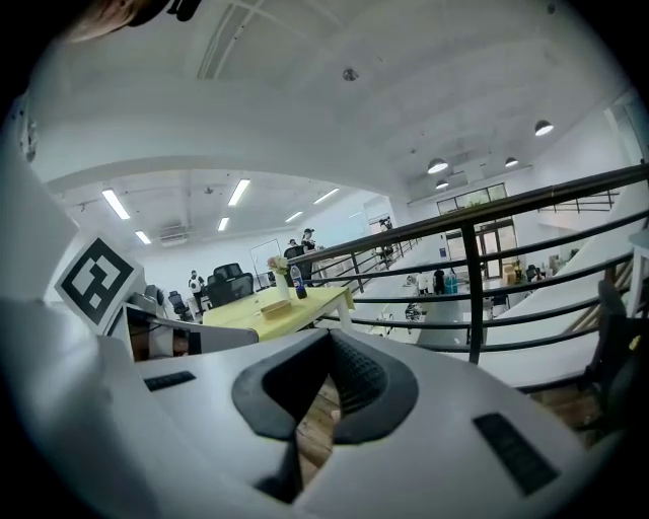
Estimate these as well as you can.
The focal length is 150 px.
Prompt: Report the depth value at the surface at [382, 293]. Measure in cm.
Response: 281.3 centimeters

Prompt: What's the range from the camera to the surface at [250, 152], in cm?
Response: 145.1 centimeters

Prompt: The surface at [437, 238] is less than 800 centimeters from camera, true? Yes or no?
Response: yes

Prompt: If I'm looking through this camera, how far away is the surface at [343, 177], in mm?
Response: 2678 millimeters

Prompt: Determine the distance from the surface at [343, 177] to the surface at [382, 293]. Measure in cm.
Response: 233.0 centimeters

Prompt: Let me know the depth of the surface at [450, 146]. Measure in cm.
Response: 320.8 centimeters

